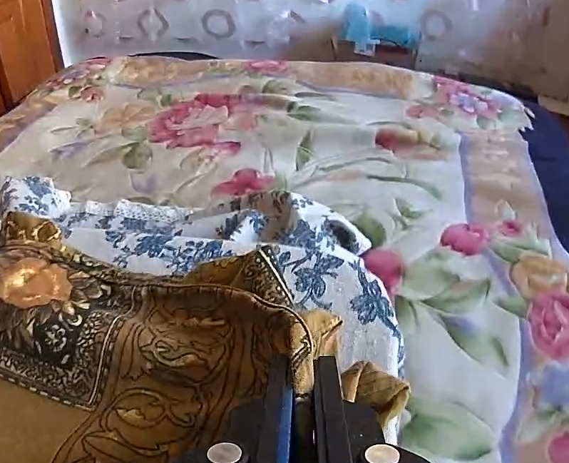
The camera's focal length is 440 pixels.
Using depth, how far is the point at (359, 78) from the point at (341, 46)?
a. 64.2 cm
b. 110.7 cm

a

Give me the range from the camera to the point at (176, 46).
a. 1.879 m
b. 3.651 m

a

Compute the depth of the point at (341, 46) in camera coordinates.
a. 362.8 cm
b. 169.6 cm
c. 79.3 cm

b

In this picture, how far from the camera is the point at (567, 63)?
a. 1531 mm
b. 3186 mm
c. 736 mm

a

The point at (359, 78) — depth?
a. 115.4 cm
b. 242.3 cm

a

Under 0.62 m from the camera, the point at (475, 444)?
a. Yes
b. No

a

